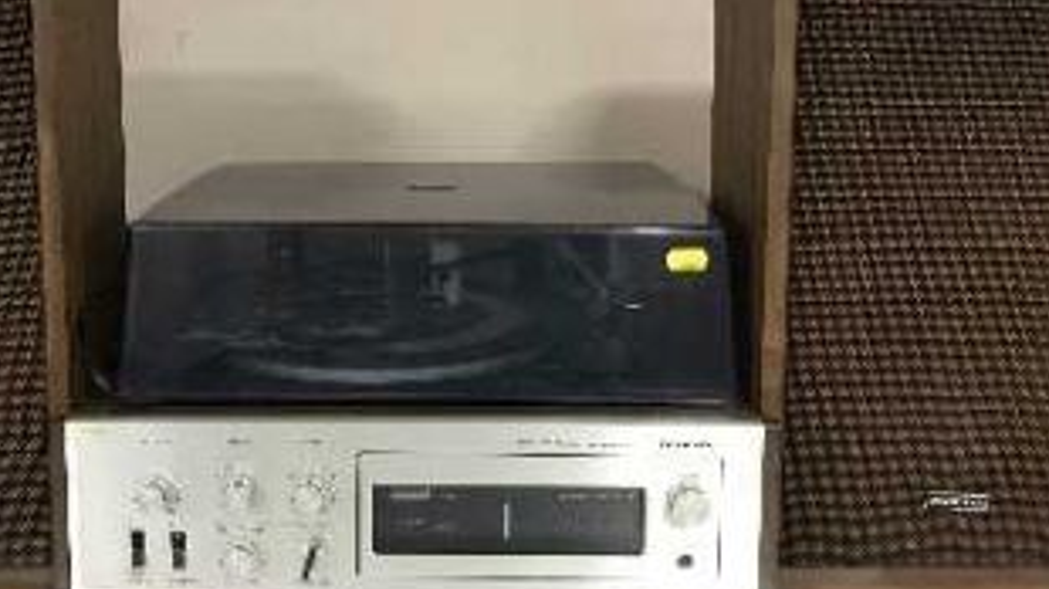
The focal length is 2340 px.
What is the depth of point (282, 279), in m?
1.43
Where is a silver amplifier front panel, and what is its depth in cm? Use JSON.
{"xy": [417, 502], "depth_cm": 141.9}
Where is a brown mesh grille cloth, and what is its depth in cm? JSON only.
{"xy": [966, 272], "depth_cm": 141.3}
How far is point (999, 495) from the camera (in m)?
1.44
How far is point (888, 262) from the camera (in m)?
1.41
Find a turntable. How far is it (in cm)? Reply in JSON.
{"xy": [424, 387], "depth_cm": 144.3}
